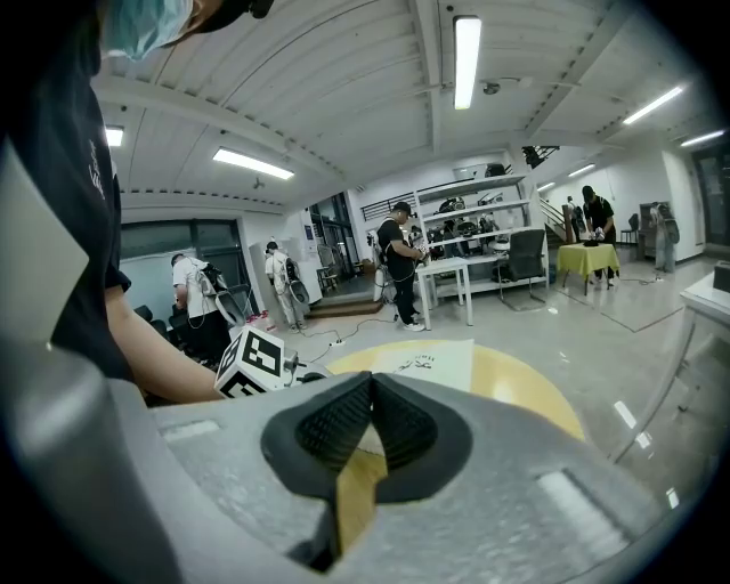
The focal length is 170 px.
[request] Estimate the camera's range to pixel [260, 300]. I need it in cm. Return JSON.
[reply] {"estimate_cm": 357}
[request] Answer this for the image: pixel [484, 183] closer to the camera than pixel [494, 318]? Return JSON.
[reply] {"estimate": false}
[request] Give me the depth of pixel [391, 227]. I need it in cm. Return JSON.
[reply] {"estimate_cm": 182}
